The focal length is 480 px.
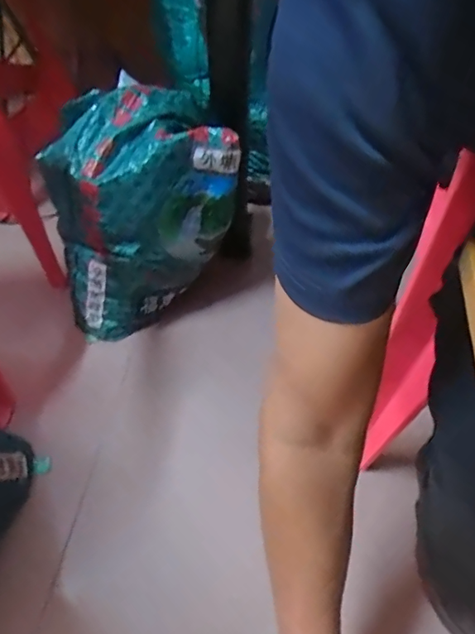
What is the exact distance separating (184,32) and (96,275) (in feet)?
2.429

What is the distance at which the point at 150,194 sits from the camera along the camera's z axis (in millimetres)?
726

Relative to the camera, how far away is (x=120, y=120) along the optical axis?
2.420 ft

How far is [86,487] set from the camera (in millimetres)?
706

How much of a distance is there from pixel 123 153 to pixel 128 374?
0.363m

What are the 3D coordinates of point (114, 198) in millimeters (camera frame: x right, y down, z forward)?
(-184, -178, 718)

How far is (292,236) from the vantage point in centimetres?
25.5

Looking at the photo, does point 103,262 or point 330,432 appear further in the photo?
point 103,262

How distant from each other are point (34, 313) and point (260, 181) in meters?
0.689

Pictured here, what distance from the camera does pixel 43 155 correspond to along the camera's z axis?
762 millimetres

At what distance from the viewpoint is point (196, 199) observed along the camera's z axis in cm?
75.1

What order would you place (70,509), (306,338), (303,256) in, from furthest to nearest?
(70,509)
(306,338)
(303,256)

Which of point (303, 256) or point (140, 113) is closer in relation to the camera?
point (303, 256)

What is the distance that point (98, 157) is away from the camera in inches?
28.40

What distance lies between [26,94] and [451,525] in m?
1.227

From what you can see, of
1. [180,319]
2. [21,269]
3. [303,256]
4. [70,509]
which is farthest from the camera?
[21,269]

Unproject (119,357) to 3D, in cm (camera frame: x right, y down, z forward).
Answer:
(-20.6, 7.0, 83.8)

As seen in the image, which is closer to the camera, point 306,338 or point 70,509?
point 306,338

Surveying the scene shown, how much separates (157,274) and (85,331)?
6.48 inches

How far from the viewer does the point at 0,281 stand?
1.094 metres

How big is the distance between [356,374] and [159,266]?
554mm

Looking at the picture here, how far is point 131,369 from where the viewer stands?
83.7 cm

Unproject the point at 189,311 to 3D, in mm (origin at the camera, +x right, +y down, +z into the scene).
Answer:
(-88, -10, 893)
